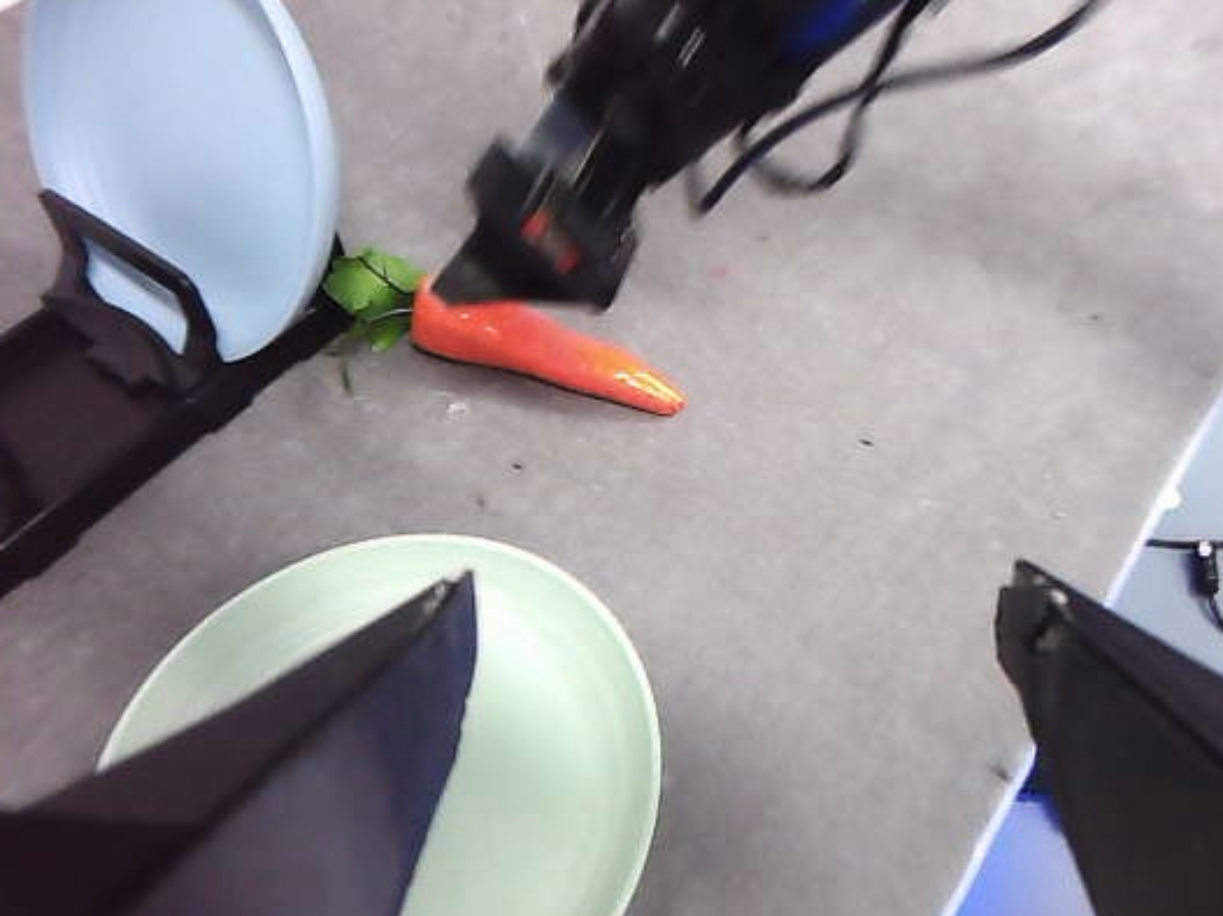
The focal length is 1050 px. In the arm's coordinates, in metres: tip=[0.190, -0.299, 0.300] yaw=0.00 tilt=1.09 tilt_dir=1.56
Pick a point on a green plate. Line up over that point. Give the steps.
Green plate: pixel (542, 828)
Spot straight below the gripper: below the image
Gap right in the image ~ -0.067 m
Gap up in the image ~ 0.072 m
Image right, in the arm's axes = (cos(yaw), sin(yaw)) = (cos(0.00), sin(0.00)) = (1.000, 0.000)
Image up, in the arm's axes = (-sin(yaw), cos(yaw)) = (0.000, 1.000)
Move = gap right * image right + gap up * image up = -0.067 * (1.000, 0.000) + 0.072 * (0.000, 1.000) = (-0.067, 0.072) m
Goal = tip + move = (0.190, -0.299) + (-0.067, 0.072) = (0.123, -0.227) m
Length of the move = sqrt((-0.067)**2 + 0.072**2) = 0.098 m
Lined up before the move (within 0.02 m)? 0.098 >= 0.02, so no
